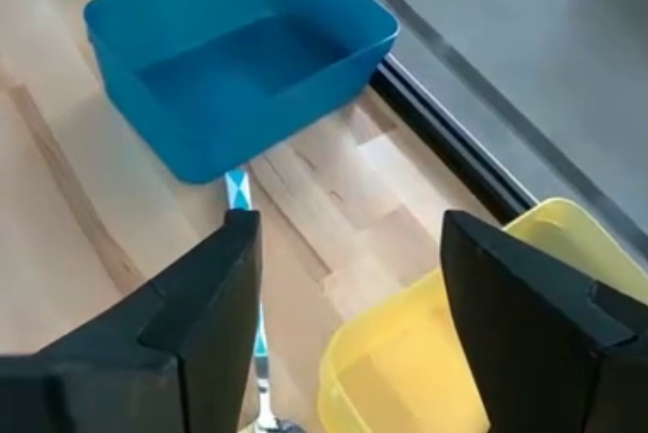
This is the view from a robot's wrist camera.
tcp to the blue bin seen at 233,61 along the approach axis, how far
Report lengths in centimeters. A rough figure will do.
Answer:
33
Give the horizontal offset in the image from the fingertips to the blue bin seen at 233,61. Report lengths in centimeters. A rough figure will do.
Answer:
left: 7
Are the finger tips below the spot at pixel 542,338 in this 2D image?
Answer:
no
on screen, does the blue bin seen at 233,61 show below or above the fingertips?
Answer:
above
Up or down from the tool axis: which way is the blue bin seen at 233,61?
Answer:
down
